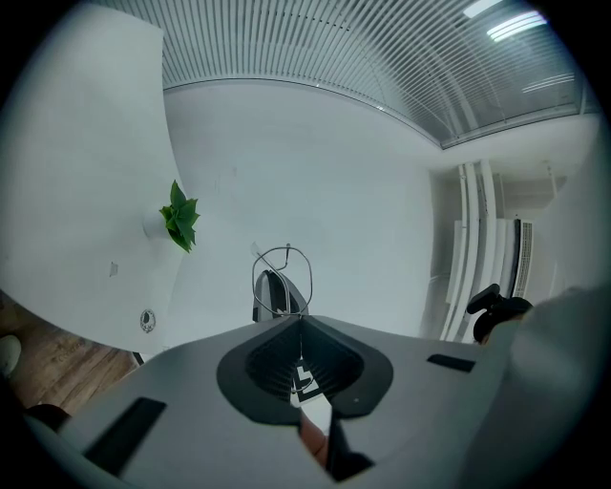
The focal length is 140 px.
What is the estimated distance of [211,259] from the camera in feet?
1.869

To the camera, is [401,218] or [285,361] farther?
[401,218]

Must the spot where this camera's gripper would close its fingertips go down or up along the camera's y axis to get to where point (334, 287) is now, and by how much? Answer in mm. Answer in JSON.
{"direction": "down", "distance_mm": 186}

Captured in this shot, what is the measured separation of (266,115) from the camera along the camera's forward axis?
0.487 metres

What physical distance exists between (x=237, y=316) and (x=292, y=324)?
26.35 inches

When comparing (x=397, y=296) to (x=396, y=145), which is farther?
(x=397, y=296)

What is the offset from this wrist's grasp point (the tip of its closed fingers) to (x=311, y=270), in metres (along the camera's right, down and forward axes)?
(0.018, 0.082, 0.593)

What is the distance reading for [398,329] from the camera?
3.124 feet

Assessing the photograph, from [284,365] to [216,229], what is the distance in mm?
641

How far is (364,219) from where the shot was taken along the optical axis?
759 mm

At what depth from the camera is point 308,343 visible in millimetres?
89

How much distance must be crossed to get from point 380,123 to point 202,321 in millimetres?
1321

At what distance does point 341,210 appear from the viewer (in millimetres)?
718

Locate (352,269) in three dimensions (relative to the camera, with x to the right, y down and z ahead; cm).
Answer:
(25.6, 14.6, 76.7)

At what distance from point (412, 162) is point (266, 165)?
100.3 cm

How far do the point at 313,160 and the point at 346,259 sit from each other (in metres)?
0.530

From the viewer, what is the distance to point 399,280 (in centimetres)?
88.8

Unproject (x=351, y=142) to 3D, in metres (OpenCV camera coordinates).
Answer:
(0.240, -0.533, 0.653)

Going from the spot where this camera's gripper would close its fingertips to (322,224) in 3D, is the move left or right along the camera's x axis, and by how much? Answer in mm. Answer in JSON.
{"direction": "right", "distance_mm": 70}

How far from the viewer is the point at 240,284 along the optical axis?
60.9 centimetres

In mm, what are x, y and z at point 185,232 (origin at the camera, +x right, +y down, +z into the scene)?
(-305, -28, 302)

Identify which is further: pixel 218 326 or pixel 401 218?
pixel 401 218

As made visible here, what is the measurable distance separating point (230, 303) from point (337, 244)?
593 millimetres

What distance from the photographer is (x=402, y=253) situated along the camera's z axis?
871 millimetres

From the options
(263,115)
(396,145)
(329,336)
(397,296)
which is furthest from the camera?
(397,296)

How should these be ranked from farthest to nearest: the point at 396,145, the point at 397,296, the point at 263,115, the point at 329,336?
the point at 397,296
the point at 396,145
the point at 263,115
the point at 329,336

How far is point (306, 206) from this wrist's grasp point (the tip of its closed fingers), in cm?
60.6
